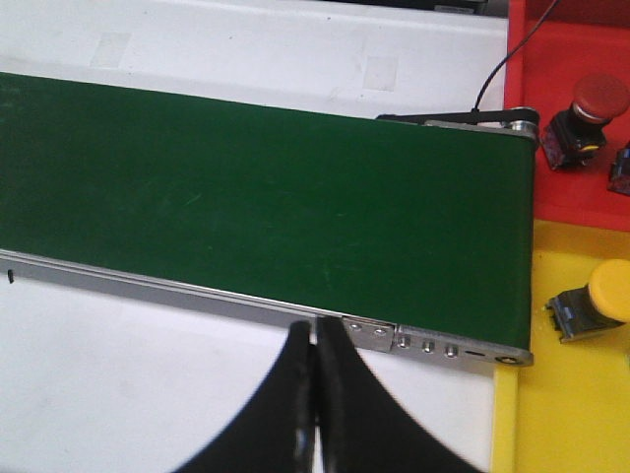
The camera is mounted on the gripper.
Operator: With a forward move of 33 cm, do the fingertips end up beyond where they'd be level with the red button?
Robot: Yep
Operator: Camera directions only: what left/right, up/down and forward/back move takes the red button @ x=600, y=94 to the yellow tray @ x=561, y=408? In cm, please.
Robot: 3.5 cm left, 21.5 cm down, 1.4 cm back
